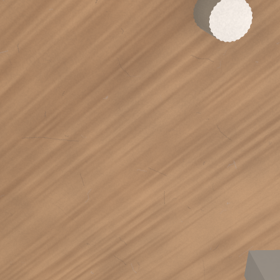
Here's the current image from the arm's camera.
the cap @ <223, 18> distance along gripper axis - 0.086 meters
lateral correction for the cap @ <223, 18> - Right
